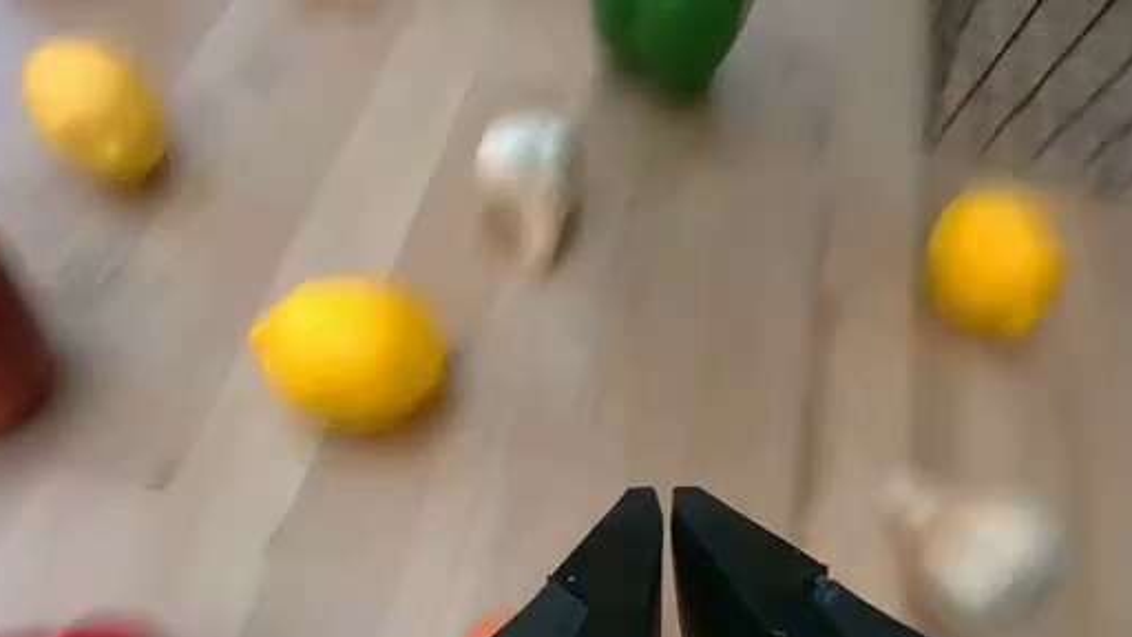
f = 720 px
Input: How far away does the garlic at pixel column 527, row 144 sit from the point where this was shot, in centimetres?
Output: ~30.7 cm
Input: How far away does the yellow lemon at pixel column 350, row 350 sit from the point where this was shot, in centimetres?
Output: ~25.4 cm
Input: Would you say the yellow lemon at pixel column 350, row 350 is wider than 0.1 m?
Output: nope
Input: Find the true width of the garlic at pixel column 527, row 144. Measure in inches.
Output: ~1.6 in
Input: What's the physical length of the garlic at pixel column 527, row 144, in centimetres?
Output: ~6.6 cm
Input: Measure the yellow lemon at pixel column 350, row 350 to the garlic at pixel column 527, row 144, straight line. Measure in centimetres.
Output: ~12.1 cm
